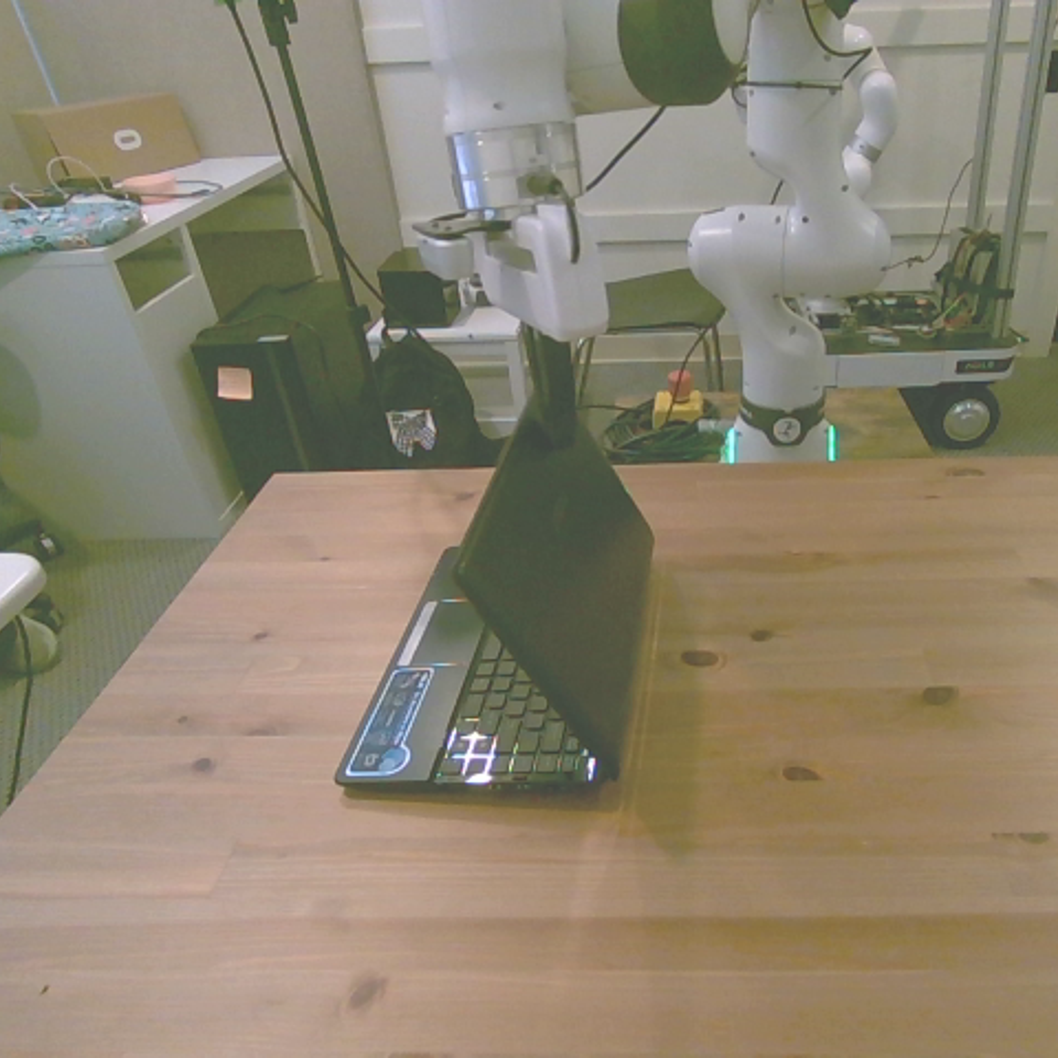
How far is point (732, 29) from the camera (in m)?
0.552
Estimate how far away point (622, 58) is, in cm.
55.9
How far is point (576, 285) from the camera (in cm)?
53.0
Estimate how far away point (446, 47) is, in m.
0.524
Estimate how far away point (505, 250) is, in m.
0.611
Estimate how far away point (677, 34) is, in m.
0.536
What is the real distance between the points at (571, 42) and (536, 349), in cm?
20.0
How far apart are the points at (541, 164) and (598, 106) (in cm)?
9.5
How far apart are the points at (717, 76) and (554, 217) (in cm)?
15.3
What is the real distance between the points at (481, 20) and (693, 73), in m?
0.134
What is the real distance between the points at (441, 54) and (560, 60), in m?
0.074
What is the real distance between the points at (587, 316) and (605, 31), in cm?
18.7
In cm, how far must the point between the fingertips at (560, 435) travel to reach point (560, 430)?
1.1
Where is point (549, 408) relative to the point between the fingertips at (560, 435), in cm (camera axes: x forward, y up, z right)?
-2.5, 1.7, -0.5
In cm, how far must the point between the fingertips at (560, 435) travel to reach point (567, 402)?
3.2
